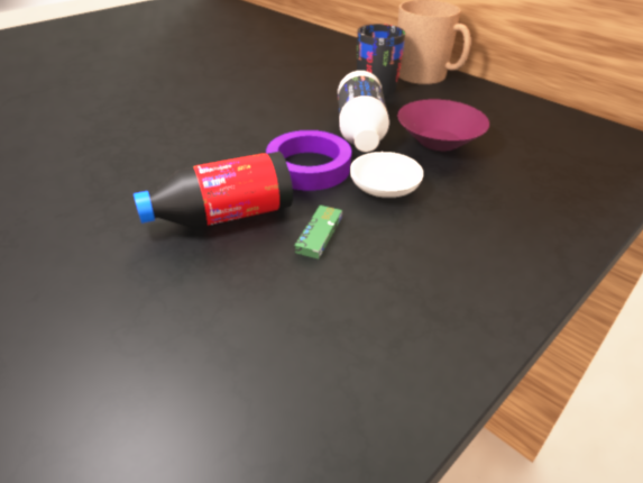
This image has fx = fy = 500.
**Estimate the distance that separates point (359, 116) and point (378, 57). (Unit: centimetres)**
17.9 cm

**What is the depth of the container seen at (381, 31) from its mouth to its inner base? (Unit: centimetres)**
8.3 cm

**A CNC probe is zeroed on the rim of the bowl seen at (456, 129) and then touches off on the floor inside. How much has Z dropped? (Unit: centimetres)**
3.1 cm

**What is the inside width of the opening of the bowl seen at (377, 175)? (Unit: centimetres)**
7.9 cm

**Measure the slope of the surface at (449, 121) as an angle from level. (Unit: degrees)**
44 deg

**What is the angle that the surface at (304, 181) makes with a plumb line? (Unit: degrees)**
0 deg

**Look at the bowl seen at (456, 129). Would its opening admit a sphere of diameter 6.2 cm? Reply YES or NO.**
YES

